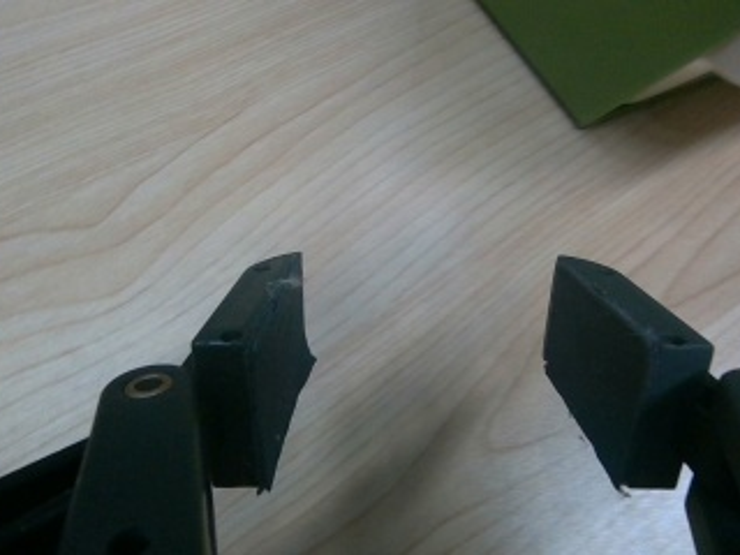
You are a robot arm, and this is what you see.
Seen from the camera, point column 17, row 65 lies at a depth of 18.1 centimetres.
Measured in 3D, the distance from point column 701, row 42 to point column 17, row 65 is 21.6 centimetres.
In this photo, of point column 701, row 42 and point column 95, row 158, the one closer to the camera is point column 701, row 42.
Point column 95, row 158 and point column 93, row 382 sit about 7.5 centimetres from each other.
